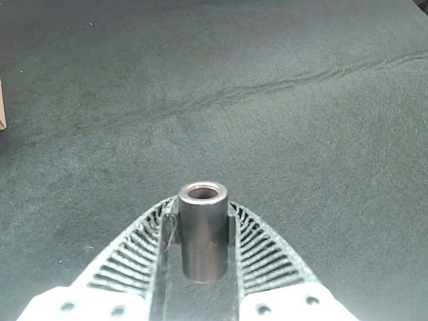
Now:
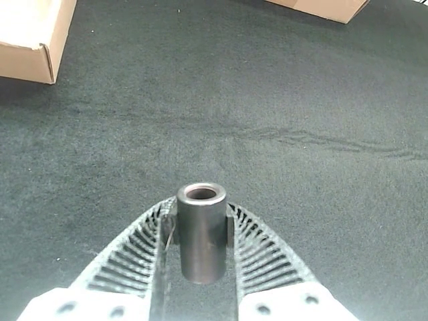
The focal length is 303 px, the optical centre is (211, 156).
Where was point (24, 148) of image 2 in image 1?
[1, 188]
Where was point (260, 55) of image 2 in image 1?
[178, 35]
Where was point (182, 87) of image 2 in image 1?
[117, 89]
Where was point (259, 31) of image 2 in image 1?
[171, 14]
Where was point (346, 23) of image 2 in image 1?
out of view
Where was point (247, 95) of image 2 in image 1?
[177, 75]
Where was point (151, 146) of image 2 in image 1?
[106, 147]
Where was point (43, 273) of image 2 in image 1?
[51, 276]
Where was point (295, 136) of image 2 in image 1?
[231, 93]
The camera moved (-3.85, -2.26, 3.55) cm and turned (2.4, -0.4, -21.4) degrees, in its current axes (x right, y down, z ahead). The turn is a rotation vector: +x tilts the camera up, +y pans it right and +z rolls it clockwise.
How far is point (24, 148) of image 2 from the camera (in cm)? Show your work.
Same point in image 1: (1, 188)
Lens distortion: small
Corrected for the turn = (1, 188) rotated by (-2.4, 0.4, 21.4) degrees = (5, 122)
Shift in y = 122 − 148 = -26 px
Pixels from centre = 122 − 156 = -34 px
Depth = (focal length × move down − pixels from centre × move ahead) / shift = (303 × (-2.26) − (-34) × 3.55) / (-26) = (-684.78 − (-120.7)) / (-26) = -564.08 / (-26) = 21.7 cm
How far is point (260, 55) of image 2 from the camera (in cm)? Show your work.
Same point in image 1: (178, 35)
Lens distortion: small
Corrected for the turn = (178, 35) rotated by (-2.4, 0.4, 21.4) degrees = (224, 46)
Shift in x = 224 − 260 = -36 px
Pixels from centre = 224 − 211 = 13 px
Depth = (focal length × move right − pixels from centre × move ahead) / shift = (303 × (-3.85) − 13 × 3.55) / (-36) = (-1166.55 − 46.15) / (-36) = -1212.7 / (-36) = 33.7 cm
